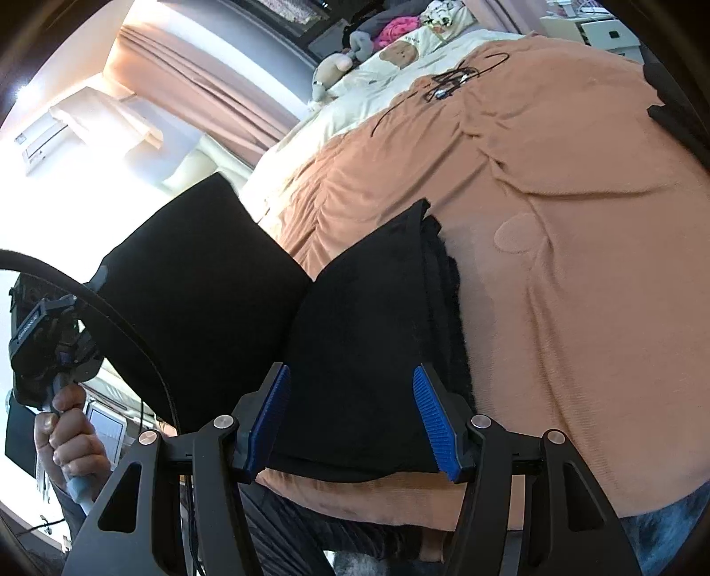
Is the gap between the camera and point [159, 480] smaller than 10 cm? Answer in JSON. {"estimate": true}
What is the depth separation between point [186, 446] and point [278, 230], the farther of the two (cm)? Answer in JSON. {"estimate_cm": 70.4}
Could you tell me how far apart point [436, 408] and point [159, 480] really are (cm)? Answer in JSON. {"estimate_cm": 8.7}
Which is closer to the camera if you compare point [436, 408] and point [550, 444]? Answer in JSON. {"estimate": "point [550, 444]"}
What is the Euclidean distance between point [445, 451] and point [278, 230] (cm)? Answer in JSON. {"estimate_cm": 77.6}
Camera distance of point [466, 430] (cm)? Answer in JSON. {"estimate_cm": 7.3}
